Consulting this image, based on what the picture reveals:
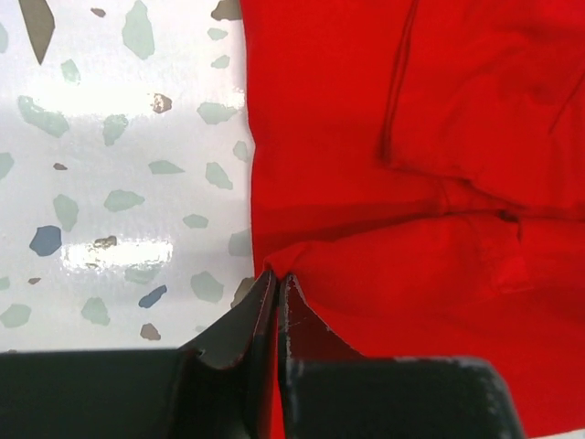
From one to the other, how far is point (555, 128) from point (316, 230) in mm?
136

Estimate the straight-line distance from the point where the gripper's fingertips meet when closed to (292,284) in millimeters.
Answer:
22

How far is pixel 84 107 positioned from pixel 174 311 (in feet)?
0.339

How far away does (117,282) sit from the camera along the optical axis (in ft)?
0.564

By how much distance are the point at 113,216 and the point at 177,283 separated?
4.4cm

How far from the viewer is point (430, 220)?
7.17 inches

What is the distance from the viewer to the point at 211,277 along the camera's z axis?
0.592ft

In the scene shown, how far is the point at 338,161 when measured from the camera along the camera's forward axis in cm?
17.2

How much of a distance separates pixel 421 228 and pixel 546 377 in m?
0.136

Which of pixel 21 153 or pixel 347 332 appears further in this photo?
pixel 347 332

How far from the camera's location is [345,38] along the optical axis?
6.25 inches

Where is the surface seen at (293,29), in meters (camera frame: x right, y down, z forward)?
(-0.002, -0.084, 0.154)

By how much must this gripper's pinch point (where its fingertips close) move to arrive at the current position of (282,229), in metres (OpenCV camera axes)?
(0.001, -0.021, 0.026)

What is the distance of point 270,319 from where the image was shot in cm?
9.5

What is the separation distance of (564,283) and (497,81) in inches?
4.69

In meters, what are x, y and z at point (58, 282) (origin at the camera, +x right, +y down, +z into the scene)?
(-0.113, 0.028, 0.167)

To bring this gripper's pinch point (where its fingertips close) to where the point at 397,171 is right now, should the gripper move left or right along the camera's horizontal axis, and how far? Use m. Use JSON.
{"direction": "right", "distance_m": 0.057}

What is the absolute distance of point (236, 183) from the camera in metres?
0.172

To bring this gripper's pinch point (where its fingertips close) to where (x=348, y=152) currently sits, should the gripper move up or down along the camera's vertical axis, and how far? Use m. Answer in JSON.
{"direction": "up", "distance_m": 0.058}

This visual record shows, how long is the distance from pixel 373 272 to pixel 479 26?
0.126 m

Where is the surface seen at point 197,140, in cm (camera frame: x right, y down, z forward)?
(-4.6, -3.8, 16.4)

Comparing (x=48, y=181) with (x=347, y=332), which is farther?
(x=347, y=332)

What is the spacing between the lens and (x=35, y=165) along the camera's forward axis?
153mm

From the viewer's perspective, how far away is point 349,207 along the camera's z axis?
17.9cm
